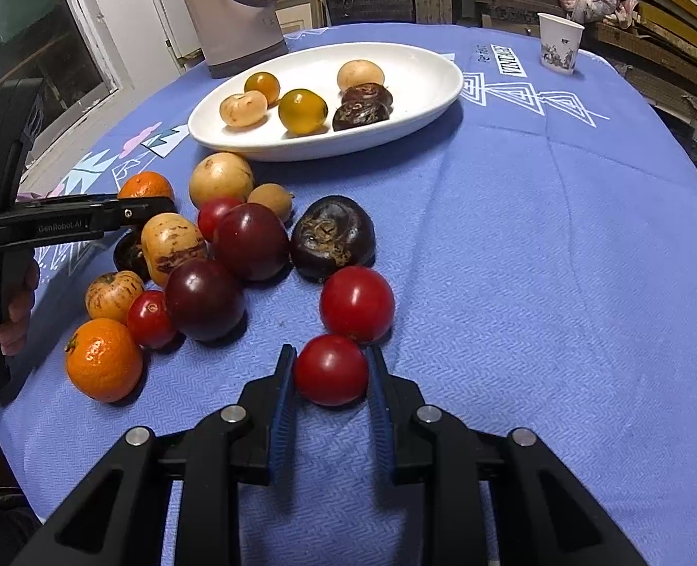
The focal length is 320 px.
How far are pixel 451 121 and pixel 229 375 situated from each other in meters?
0.249

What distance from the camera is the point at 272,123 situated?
258mm

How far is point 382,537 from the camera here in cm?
8.8

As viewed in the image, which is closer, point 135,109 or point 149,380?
point 149,380

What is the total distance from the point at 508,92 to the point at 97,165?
21.79 inches

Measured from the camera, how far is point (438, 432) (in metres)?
0.069

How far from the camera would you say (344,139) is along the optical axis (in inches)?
6.98

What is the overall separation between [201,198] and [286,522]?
0.616 feet

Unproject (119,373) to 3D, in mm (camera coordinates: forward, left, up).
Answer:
(118, 108, -44)

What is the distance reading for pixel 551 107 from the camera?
237 millimetres

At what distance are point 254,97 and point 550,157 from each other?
25.3cm

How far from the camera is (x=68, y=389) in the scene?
13.8 centimetres

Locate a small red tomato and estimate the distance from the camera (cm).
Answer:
(330,369), 10.7 cm

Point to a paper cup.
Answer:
(559,43)

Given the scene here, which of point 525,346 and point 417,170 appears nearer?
point 525,346

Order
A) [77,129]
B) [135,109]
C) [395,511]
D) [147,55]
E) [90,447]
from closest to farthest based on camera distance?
[395,511] < [90,447] < [135,109] < [77,129] < [147,55]

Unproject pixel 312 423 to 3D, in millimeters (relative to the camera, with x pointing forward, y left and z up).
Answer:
(119, 14, -57)

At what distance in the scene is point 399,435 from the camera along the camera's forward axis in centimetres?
7.2

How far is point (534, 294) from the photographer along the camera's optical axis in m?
0.136
